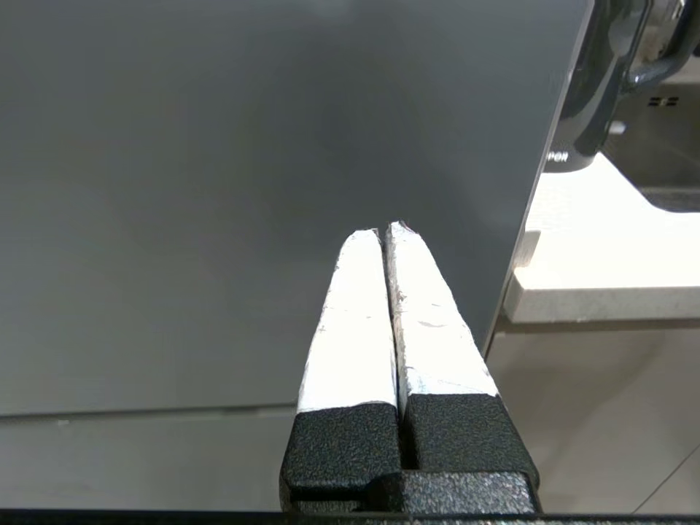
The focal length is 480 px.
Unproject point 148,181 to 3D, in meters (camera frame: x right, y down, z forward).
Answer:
(-0.110, -0.044, 0.255)

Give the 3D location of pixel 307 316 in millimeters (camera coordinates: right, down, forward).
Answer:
(-30, 37, 329)

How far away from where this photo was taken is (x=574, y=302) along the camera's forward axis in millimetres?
390

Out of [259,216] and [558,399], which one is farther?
[558,399]

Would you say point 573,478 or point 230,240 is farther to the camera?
point 573,478

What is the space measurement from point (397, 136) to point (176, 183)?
0.124m

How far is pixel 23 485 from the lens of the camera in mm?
397

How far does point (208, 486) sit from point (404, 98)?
0.382 meters

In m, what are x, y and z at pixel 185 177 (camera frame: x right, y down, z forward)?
(-0.090, -0.046, 0.257)

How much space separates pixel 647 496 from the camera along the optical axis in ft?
2.094

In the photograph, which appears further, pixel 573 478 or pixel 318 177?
pixel 573 478

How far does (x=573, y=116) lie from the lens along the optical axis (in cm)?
45.7

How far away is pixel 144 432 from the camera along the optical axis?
14.87 inches

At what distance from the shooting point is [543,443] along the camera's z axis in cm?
51.5

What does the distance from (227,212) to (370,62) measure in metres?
0.114

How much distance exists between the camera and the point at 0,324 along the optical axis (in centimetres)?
29.7

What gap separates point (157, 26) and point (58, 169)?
9.3 centimetres

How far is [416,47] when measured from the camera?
23.4cm

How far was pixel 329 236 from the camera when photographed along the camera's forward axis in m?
0.293

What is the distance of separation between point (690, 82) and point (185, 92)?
82.9 centimetres

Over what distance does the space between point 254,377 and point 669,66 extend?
495 mm
